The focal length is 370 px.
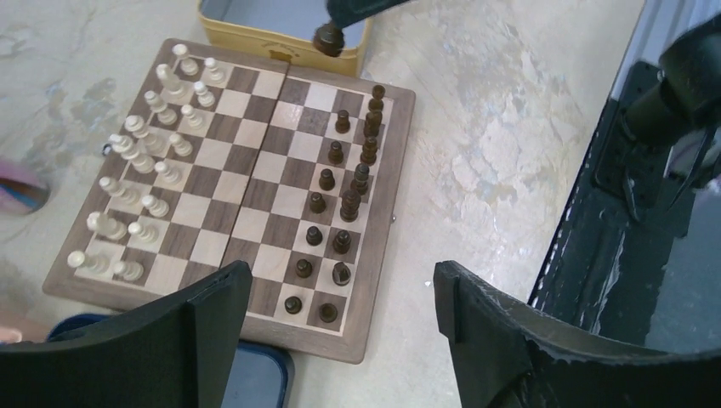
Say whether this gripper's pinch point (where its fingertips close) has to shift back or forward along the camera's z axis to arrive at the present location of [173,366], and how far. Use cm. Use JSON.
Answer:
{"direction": "back", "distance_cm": 6.1}

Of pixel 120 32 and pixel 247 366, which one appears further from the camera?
pixel 120 32

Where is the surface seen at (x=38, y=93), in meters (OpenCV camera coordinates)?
(-0.362, -0.126, 0.400)

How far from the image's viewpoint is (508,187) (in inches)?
15.92

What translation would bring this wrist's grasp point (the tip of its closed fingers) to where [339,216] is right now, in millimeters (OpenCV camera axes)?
(-17, -17, 204)

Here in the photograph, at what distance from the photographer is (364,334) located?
32.0 centimetres

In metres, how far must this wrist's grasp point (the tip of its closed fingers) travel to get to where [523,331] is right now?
0.08

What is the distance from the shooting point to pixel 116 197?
13.44 inches

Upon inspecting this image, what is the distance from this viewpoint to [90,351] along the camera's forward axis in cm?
6.1

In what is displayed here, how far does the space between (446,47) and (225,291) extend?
0.44m

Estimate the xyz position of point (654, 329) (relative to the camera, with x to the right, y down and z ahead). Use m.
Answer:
(0.284, 0.120, 0.356)

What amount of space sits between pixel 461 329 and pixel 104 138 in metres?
0.43

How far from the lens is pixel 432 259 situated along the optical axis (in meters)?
0.37

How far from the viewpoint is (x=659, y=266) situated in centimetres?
37.7

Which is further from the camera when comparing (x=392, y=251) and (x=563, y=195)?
(x=563, y=195)

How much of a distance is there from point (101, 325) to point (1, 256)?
1.267ft

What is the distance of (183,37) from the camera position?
43.7cm

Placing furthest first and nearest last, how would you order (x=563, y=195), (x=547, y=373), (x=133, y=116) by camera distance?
1. (x=563, y=195)
2. (x=133, y=116)
3. (x=547, y=373)

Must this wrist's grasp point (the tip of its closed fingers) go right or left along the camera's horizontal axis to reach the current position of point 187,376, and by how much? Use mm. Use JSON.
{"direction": "left", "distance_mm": 39}

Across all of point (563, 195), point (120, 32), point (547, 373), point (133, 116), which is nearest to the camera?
point (547, 373)

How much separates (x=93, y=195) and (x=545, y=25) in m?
0.57

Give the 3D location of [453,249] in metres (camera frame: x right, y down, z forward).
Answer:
(0.091, 0.043, 0.377)

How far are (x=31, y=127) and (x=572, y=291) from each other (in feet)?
1.94

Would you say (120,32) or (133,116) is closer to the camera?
(133,116)

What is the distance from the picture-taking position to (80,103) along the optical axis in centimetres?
40.0

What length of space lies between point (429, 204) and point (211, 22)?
0.30 m

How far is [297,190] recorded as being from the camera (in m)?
0.36
